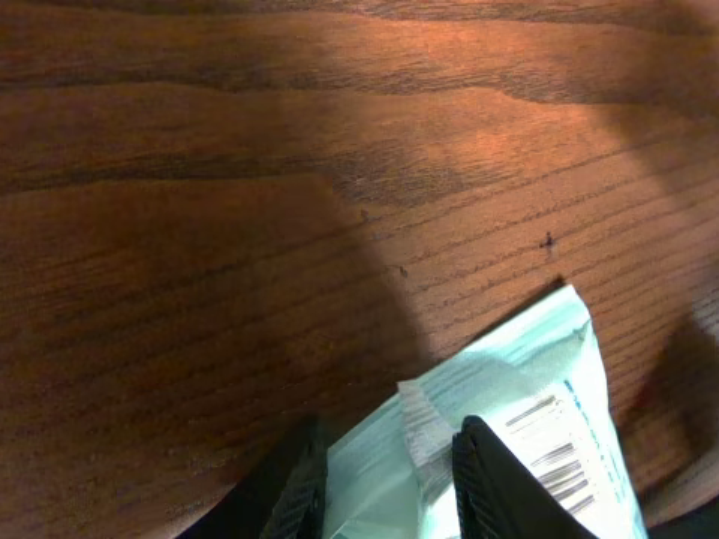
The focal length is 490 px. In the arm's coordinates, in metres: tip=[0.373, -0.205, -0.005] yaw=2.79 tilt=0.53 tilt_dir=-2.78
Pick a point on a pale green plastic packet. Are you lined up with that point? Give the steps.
Pale green plastic packet: at (525, 379)
Going straight down, the gripper lands at: (378, 441)
Gap right in the image ≈ 0.033 m
Gap up in the image ≈ 0.008 m
Image right, in the arm's axes = (cos(yaw), sin(yaw)) = (cos(2.79), sin(2.79)) = (-0.939, 0.344)
Image up, in the arm's axes = (-sin(yaw), cos(yaw)) = (-0.344, -0.939)
Move = gap right × image right + gap up × image up = 0.033 × (-0.939, 0.344) + 0.008 × (-0.344, -0.939) = (-0.034, 0.004) m
New position = tip + move = (0.373, -0.205) + (-0.034, 0.004) = (0.339, -0.201) m
Length of the move = √((-0.034)² + 0.004²) = 0.034 m
Lined up (within 0.02 m)? 0.034 ≥ 0.02, so no
